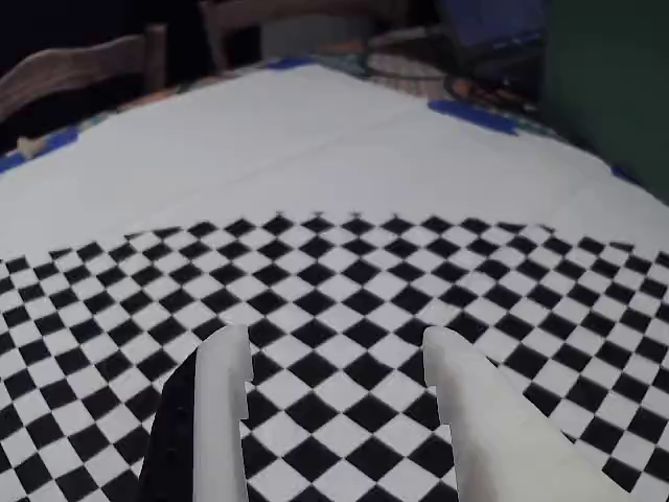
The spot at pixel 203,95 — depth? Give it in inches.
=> Approximately 25.5 in
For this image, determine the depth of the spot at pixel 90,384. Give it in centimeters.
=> Approximately 26.4 cm
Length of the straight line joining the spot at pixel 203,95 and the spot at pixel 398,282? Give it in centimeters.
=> Approximately 42.3 cm
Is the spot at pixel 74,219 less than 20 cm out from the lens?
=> No
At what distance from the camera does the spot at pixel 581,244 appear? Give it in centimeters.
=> Approximately 39.4 cm
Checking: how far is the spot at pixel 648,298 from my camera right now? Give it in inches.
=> Approximately 13.5 in
